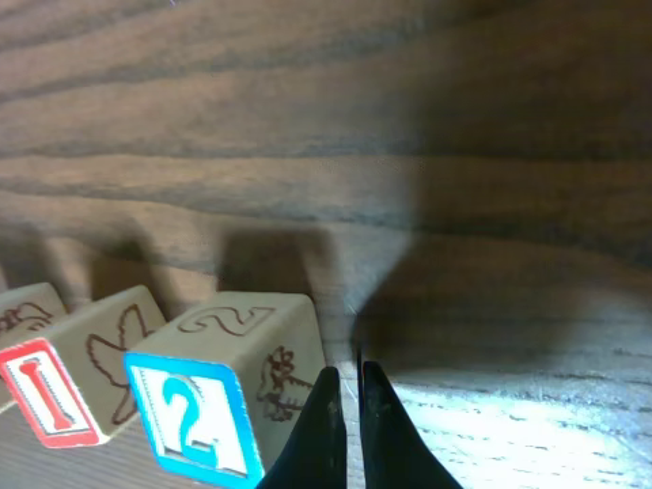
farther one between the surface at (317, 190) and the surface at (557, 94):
The surface at (317, 190)
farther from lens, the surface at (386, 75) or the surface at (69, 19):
The surface at (69, 19)
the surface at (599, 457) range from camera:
84 mm
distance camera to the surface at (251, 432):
82 mm
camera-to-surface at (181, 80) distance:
99 mm
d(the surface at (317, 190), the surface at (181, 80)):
40 mm
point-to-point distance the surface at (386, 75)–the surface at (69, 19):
83 mm
